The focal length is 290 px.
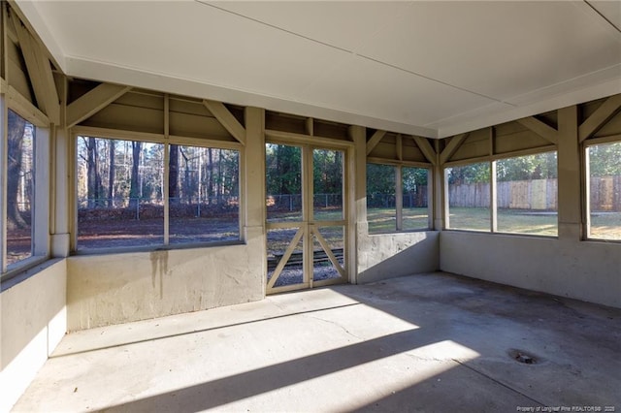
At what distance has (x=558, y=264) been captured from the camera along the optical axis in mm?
4602

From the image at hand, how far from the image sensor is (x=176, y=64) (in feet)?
10.9

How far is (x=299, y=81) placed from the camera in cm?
382

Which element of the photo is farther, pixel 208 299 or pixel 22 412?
pixel 208 299

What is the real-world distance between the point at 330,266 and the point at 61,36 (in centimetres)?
469

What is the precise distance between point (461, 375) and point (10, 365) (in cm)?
342

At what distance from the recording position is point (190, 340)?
123 inches

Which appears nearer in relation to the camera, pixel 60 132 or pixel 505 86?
pixel 60 132

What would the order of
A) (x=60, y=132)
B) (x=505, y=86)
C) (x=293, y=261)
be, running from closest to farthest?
(x=60, y=132) → (x=505, y=86) → (x=293, y=261)

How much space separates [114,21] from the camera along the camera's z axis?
2.58 metres

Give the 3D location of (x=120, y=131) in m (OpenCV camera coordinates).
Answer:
(-2.41, -0.96, 3.74)

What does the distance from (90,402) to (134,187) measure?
2533 millimetres

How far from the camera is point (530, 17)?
8.34 feet

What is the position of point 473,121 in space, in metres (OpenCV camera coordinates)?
(3.06, -1.59, 5.52)

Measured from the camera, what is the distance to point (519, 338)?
3.12m

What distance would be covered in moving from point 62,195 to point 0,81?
5.17 ft

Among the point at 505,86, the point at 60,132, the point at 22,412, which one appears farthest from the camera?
the point at 505,86

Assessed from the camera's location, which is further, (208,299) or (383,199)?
(383,199)

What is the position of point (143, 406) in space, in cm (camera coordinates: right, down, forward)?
(-120, 143, 211)

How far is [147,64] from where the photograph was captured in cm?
332

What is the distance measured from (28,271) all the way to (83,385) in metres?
1.14

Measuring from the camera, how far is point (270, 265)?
5.01 meters

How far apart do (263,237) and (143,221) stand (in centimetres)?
166
